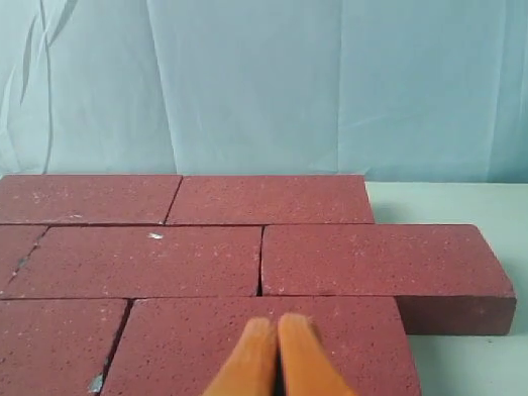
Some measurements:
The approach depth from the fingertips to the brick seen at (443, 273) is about 13.2 in.
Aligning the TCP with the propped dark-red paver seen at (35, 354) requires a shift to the left.
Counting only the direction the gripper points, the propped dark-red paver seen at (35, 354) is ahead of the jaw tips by 9.6 in.
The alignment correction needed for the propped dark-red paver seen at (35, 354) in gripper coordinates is 7.7 in to the left and 6.8 in down.
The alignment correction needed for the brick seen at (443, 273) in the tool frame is 6.4 in to the right and 5.7 in down.
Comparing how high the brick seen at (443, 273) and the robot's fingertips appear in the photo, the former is higher.
